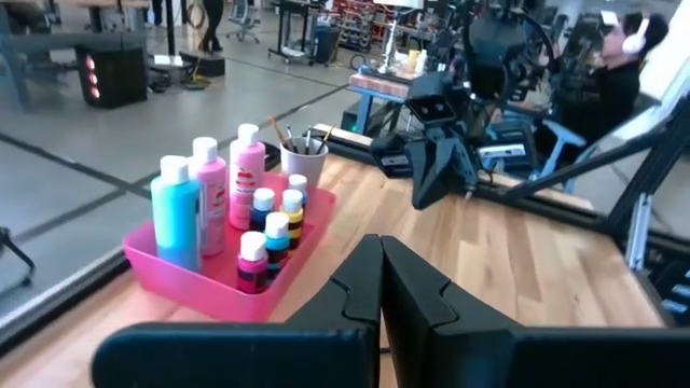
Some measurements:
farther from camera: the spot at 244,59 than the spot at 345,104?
yes

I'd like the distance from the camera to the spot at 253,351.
approx. 3 cm

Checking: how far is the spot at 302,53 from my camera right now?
approx. 605 cm

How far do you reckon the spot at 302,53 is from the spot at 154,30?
approx. 239 cm

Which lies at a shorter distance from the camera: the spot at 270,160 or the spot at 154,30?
the spot at 270,160

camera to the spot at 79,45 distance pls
approx. 289 cm

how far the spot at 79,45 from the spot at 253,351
approx. 384 cm

